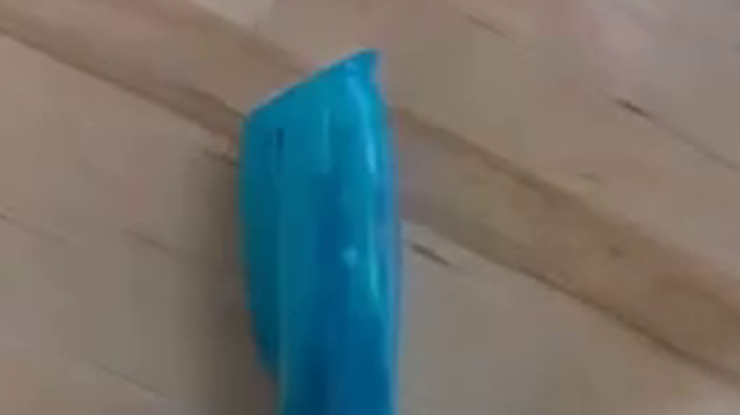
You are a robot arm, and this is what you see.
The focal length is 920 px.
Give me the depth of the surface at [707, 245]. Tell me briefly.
It's about 93 mm away.
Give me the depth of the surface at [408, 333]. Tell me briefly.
It's about 96 mm away.
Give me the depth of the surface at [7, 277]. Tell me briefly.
It's about 93 mm away.
